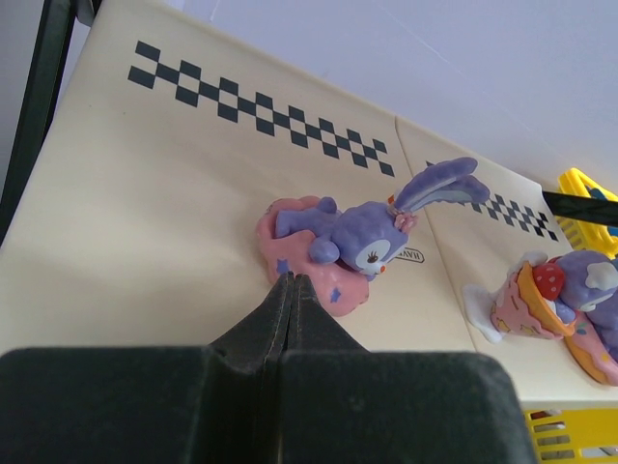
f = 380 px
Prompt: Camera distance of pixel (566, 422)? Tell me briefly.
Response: Pixel (566, 422) lies at roughly 42.4 cm from the camera.

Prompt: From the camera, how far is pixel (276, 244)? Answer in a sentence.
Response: The distance between the camera and pixel (276, 244) comes out to 16.2 cm.

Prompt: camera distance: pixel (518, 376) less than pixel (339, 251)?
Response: No

